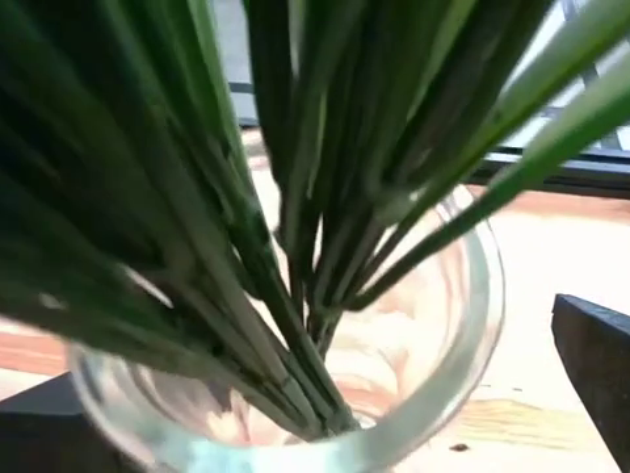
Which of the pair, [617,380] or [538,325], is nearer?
[617,380]

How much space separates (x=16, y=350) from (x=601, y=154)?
31.4 cm

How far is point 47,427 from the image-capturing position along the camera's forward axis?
0.175 feet

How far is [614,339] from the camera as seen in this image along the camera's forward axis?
7.8 centimetres

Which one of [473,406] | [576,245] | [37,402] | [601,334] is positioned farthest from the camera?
[576,245]

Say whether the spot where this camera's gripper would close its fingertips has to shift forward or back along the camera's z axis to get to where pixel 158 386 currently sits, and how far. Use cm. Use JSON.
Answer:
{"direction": "back", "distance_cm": 3.2}

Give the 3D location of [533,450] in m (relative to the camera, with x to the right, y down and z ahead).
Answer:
(0.084, 0.082, 0.154)

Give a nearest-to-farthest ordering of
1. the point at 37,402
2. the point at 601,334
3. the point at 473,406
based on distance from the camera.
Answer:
the point at 37,402
the point at 601,334
the point at 473,406

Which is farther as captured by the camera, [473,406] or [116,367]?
[473,406]

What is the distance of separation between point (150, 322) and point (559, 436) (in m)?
0.16

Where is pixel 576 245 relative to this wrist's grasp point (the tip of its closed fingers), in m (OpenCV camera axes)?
(0.114, -0.014, 0.102)

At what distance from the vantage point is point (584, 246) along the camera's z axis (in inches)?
8.17

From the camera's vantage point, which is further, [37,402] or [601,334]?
[601,334]

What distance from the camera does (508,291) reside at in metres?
0.20

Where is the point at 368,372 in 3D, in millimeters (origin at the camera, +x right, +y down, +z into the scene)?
(24, 59, 184)

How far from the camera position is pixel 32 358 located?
20.7 centimetres

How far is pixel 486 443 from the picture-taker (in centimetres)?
15.9

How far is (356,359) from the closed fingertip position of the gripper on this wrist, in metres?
0.09

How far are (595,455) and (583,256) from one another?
9.6 centimetres

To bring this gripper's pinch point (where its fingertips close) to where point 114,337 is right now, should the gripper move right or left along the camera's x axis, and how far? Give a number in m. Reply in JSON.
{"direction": "left", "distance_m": 0.050}

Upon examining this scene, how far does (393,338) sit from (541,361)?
0.07 metres

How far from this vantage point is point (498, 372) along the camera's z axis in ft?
0.57

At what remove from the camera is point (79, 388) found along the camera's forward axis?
66mm

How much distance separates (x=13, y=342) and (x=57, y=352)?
0.02 m

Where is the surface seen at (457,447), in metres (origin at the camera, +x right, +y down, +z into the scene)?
(0.055, 0.081, 0.159)

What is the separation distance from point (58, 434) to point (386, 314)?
15.7 centimetres

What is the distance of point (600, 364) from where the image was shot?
3.24 inches
